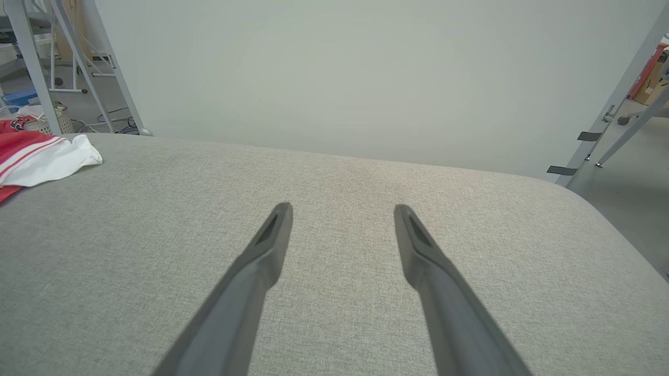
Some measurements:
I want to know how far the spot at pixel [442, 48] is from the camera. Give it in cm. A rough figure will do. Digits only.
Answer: 50
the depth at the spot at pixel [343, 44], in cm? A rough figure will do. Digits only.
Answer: 53
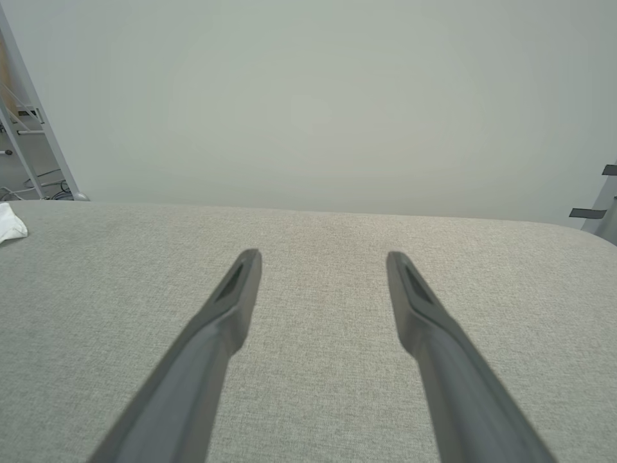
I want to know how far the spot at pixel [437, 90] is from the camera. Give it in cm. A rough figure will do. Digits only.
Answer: 53
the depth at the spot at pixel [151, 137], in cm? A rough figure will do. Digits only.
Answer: 67
